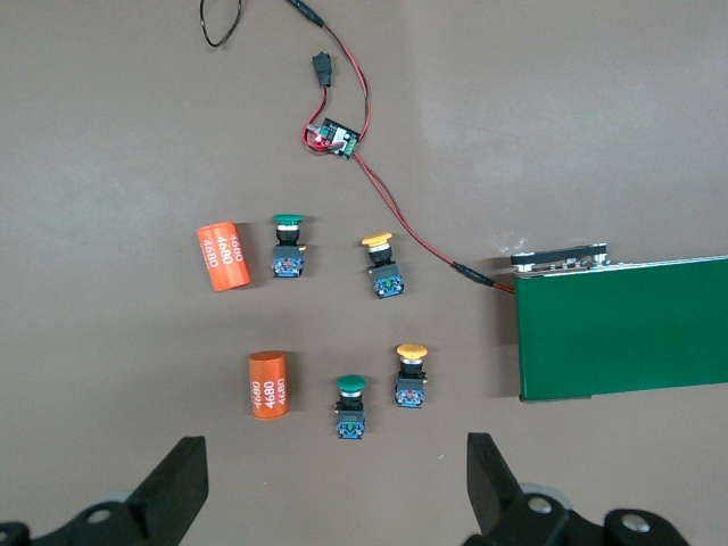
Taking depth into account, pixel (121, 209) and pixel (404, 31) are 43 cm apart.
As the crow flies, pixel (81, 217) to pixel (666, 179) is 76 cm.
Along the camera's viewing axis, pixel (81, 217) is 58 cm out.
